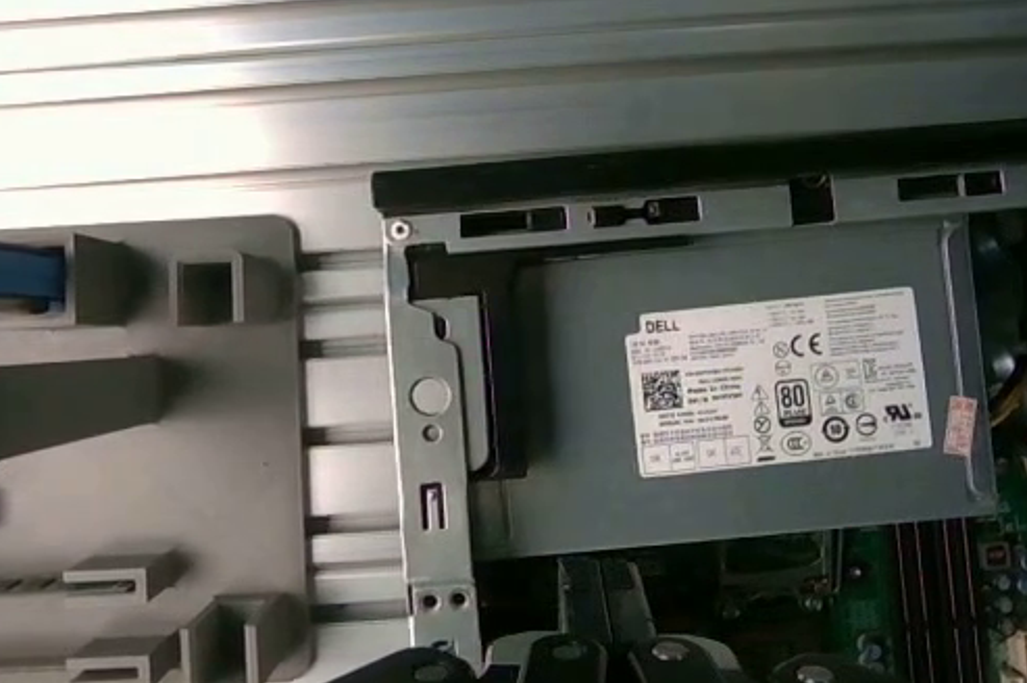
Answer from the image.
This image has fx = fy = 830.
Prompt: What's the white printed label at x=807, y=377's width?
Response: My estimate is 1.6 inches.

